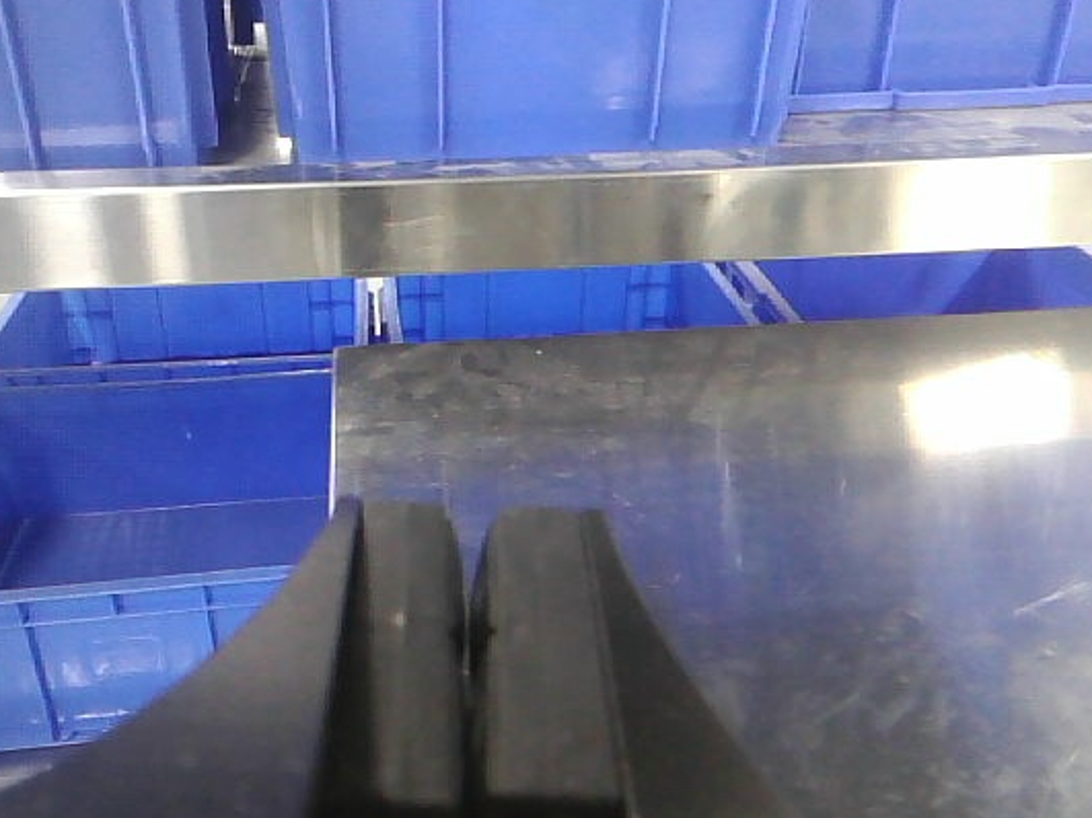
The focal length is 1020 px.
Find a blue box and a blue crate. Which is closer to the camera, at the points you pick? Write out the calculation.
Blue box: at (480, 27), depth ≈ 60.1 cm
Blue crate: at (947, 5), depth ≈ 72.0 cm
Compare the depths: 60.1 < 72.0
Closer to the camera: blue box
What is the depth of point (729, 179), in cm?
58.8
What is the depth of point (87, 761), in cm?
6.8
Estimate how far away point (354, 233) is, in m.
0.58
